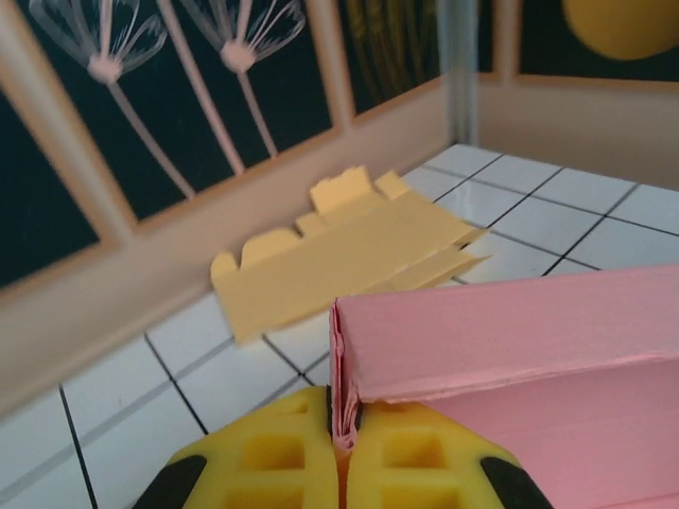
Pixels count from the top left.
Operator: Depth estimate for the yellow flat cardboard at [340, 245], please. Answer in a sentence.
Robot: It's about 22.4 inches away.
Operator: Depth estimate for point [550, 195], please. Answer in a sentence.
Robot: It's about 22.4 inches away.
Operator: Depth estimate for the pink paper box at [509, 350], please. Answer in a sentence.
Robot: It's about 3.2 inches away.
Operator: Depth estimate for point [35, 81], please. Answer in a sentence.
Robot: It's about 15.4 inches away.
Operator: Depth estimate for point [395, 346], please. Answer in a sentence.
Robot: It's about 3.3 inches away.
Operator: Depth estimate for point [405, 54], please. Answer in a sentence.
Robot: It's about 26.1 inches away.
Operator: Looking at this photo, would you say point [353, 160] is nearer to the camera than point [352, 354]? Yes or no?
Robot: no
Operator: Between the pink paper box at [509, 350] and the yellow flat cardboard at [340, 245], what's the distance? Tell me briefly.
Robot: Roughly 19.3 inches in a straight line.
